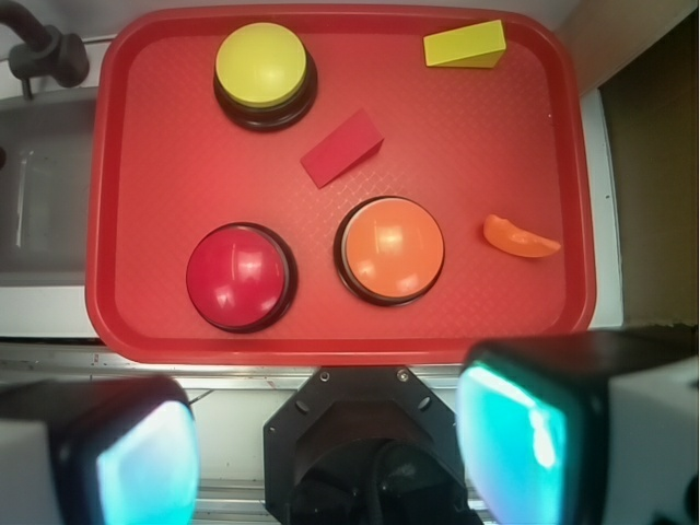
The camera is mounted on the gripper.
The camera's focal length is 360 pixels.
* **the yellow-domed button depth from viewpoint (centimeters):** 27.4
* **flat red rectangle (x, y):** x=341, y=149
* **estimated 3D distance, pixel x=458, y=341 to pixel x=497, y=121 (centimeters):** 19.2
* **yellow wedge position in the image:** x=465, y=44
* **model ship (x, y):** not in the image
